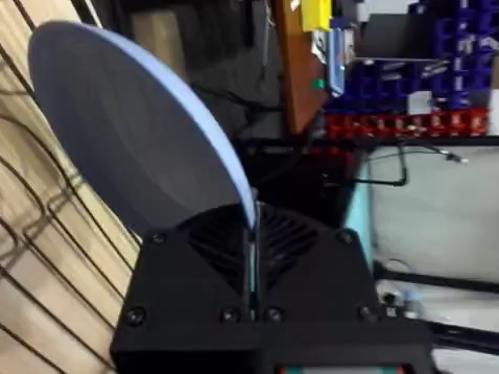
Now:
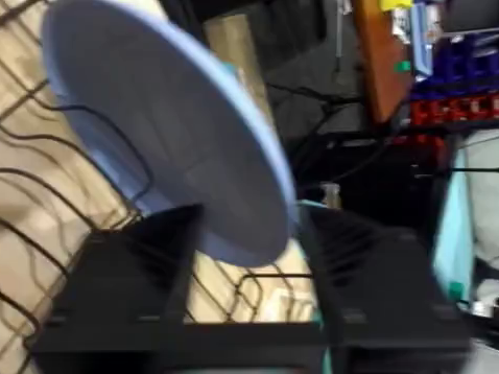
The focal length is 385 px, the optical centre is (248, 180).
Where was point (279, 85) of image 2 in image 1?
[205, 87]
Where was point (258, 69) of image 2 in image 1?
[183, 68]
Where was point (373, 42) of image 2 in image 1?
[292, 59]
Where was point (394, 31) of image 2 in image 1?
[312, 51]
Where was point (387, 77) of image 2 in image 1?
[305, 92]
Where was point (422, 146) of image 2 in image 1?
[332, 158]
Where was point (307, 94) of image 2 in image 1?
[231, 99]
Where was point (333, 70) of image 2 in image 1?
[258, 78]
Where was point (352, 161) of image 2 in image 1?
[270, 166]
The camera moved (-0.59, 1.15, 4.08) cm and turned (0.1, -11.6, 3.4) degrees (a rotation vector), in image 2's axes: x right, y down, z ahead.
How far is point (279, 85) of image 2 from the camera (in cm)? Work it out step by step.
Match in image 1: (205, 87)
Lens distortion: small
Without the rotation = (205, 87) rotated by (-0.1, 11.6, -3.4) degrees = (278, 88)
Shift in y = 88 − 85 = 3 px, too small to triangulate
Estimated depth ≈ 213.0 cm
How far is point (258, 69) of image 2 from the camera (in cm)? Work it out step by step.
Match in image 1: (183, 68)
Lens distortion: small
Without the rotation = (183, 68) rotated by (-0.1, 11.6, -3.4) degrees = (255, 72)
Shift in x = 255 − 258 = -3 px, too small to triangulate
Estimated depth ≈ 177.2 cm
